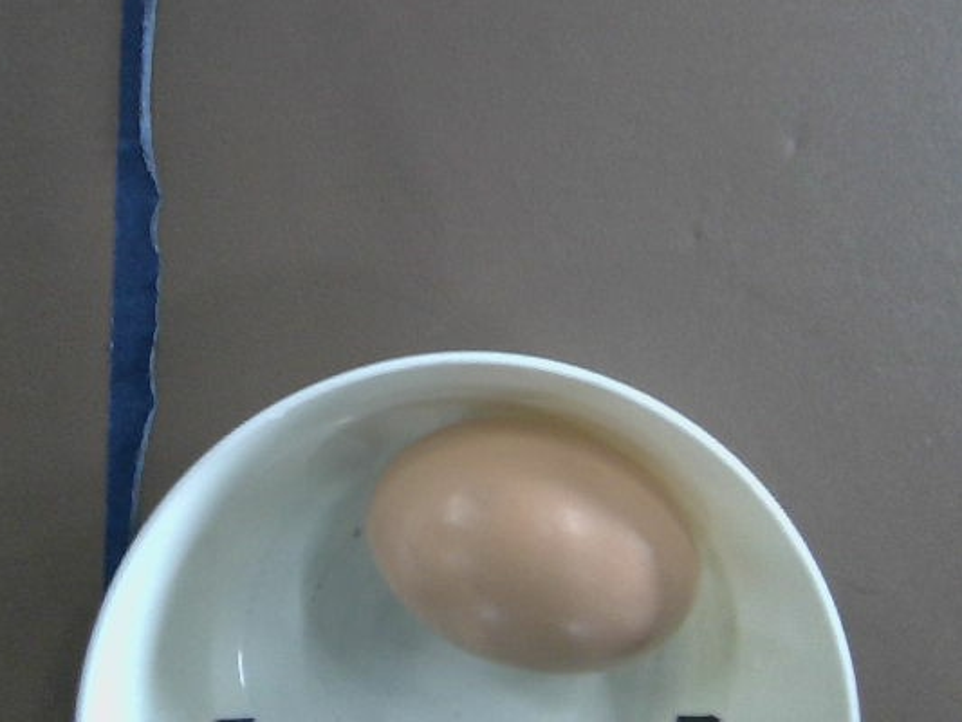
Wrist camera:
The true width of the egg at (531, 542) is 5.9 cm.
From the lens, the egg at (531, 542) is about 14.9 cm away.
